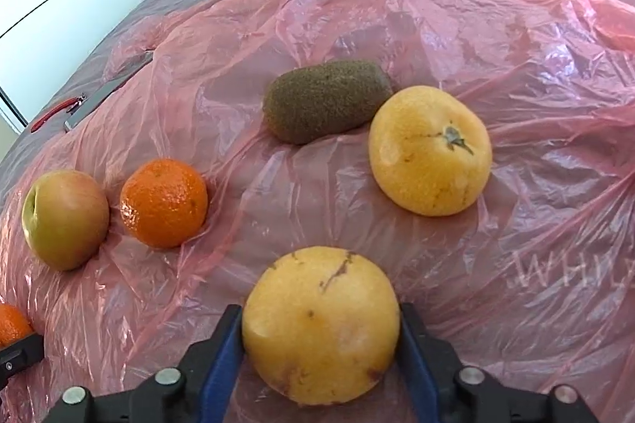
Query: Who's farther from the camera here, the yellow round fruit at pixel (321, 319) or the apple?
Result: The apple is further.
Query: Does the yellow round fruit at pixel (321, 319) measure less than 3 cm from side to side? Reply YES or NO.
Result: NO
